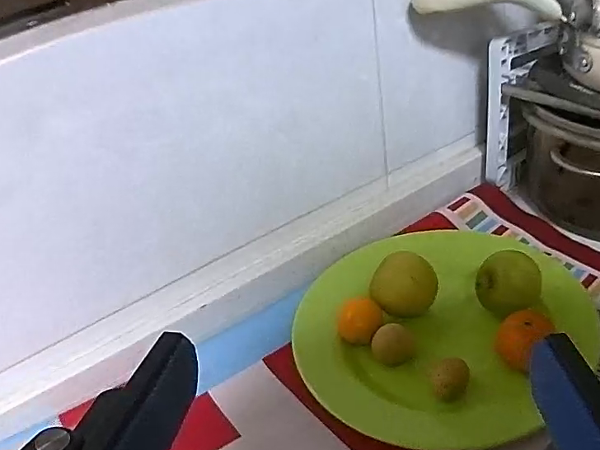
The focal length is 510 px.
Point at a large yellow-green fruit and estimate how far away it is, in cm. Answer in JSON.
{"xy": [403, 286], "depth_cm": 35.7}
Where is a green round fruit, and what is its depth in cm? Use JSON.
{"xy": [508, 283], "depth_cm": 34.8}
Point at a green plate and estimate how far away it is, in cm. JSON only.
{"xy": [380, 401], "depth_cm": 30.5}
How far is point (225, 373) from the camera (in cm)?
34.0
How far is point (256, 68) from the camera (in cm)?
33.6
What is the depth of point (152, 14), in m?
0.272
